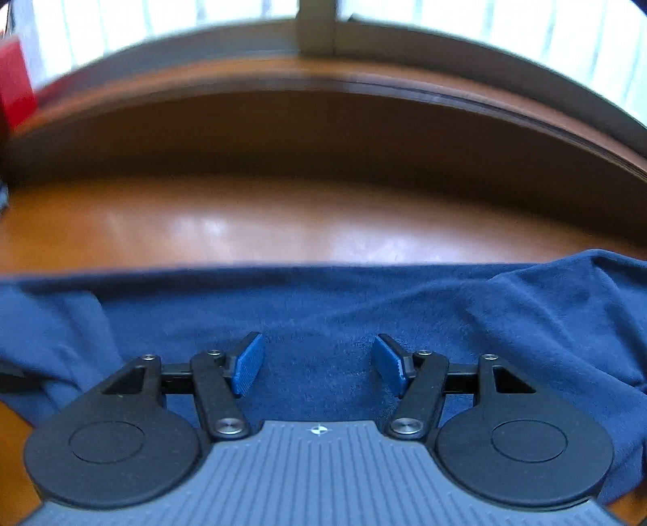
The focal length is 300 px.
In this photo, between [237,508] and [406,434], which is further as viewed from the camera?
[406,434]

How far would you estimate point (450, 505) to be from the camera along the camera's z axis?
3.8 cm

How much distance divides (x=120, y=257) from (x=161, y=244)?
0.043m

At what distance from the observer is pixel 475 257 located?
223 mm

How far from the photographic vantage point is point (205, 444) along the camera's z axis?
0.054 meters

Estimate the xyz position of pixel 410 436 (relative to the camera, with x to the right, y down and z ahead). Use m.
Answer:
(0.018, 0.035, 0.057)

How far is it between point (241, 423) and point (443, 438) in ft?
0.148

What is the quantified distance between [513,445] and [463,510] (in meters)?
0.022

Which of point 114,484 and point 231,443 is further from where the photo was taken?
point 231,443

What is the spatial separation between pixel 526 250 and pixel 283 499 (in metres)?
0.272

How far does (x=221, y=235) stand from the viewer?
0.758 feet

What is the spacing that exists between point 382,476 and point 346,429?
0.051ft

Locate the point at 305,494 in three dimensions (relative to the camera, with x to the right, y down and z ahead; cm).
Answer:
(-0.4, 3.7, 4.2)

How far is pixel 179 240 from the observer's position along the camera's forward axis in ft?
0.748

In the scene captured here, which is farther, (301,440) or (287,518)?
(301,440)

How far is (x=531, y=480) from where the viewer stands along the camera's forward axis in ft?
0.124

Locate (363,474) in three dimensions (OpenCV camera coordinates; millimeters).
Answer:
(6, 37, 47)

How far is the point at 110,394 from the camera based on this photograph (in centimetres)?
6.6

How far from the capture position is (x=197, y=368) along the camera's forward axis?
0.275ft

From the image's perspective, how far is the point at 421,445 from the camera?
54 mm
